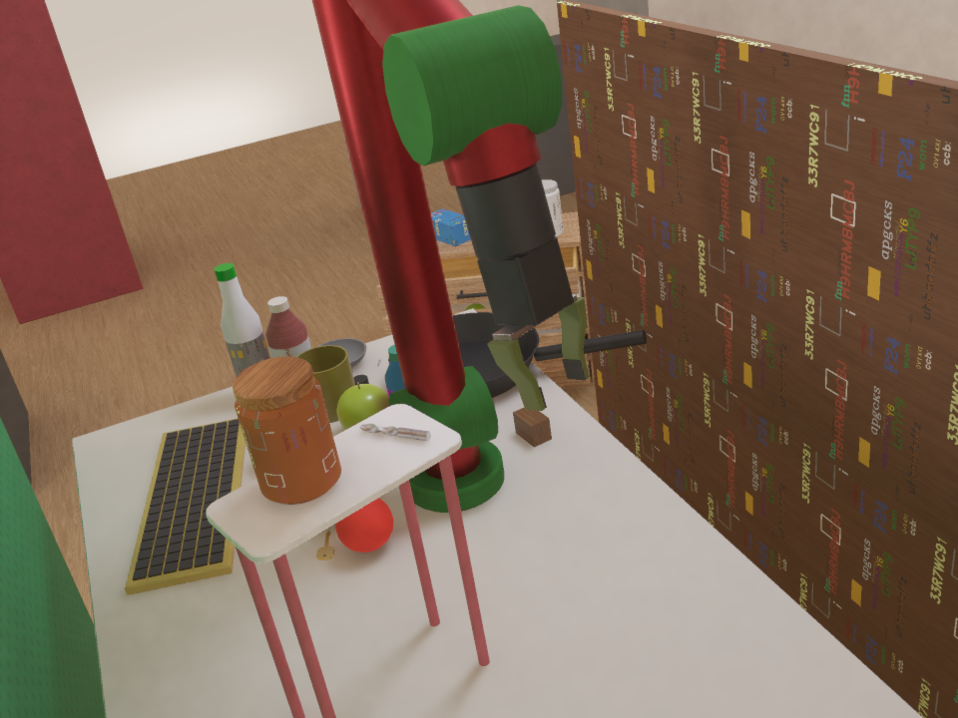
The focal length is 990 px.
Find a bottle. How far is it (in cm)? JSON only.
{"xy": [239, 322], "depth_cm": 151.0}
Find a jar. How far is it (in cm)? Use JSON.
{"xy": [286, 430], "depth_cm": 81.3}
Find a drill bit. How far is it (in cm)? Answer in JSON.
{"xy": [398, 432], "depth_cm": 91.9}
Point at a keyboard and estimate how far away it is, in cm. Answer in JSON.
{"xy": [182, 506], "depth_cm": 133.7}
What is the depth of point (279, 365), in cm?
84.1
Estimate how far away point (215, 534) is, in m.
1.272
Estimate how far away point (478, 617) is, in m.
1.002
